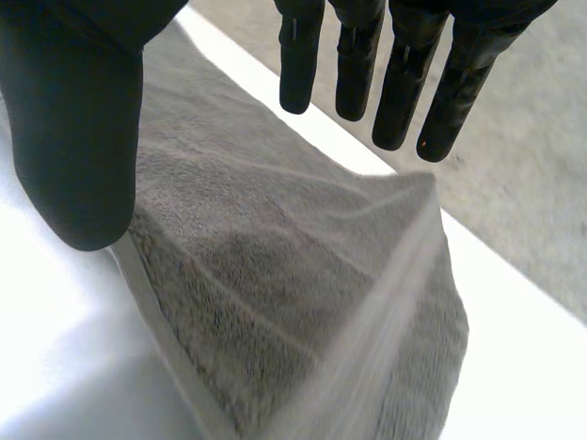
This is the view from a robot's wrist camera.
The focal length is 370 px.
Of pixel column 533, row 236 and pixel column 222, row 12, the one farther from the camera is pixel column 222, row 12.
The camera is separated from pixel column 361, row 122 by 66.5 centimetres.
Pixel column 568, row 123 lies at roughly 51.4 centimetres from the camera.
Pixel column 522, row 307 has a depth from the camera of 50.5 centimetres.
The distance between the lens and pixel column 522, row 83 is 53.1 centimetres.
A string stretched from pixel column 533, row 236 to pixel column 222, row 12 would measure 72.2 centimetres.
